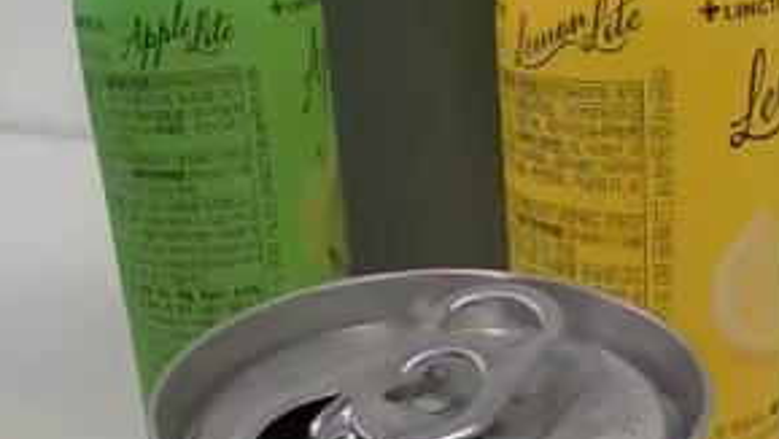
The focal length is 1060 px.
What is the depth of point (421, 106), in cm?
41.2
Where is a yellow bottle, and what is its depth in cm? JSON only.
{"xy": [650, 44], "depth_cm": 19.6}
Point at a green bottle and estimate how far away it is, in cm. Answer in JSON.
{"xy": [200, 44], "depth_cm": 25.5}
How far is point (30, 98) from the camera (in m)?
0.81
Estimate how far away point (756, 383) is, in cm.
22.5
